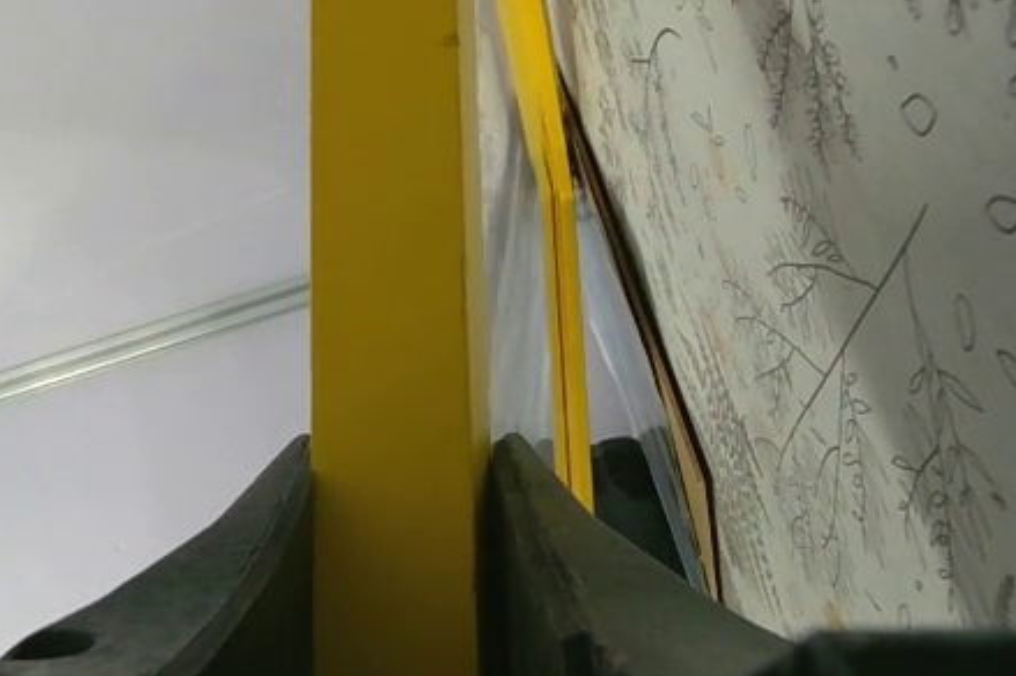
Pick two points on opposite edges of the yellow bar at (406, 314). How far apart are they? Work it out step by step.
Actual size: about 2.0 cm
Opposite edges: (313, 315), (482, 314)
Apparent size = sqrt((482 - 313)^2 + (315 - 314)^2) = 169 px
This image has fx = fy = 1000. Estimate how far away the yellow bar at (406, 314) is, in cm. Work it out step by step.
Depth = focal length * actual size / apparent size = 1000 * 2.0 / 169 = 11.8 cm
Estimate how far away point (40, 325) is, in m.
1.060
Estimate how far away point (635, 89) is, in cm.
26.7
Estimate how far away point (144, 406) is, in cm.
114.4
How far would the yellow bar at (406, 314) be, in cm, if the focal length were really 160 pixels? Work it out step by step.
Depth = focal length * actual size / apparent size = 160 * 2.0 / 169 = 1.9 cm
